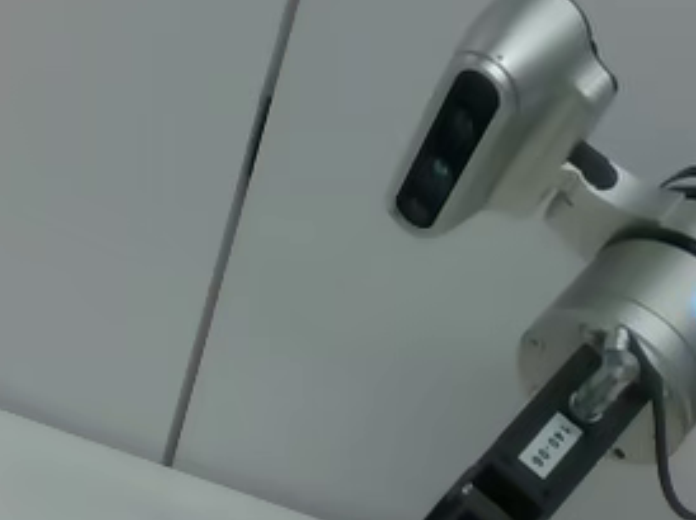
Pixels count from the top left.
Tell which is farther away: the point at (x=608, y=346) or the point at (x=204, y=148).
point at (x=204, y=148)
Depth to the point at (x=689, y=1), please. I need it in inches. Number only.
30.0
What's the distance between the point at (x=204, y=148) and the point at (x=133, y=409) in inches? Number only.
5.8
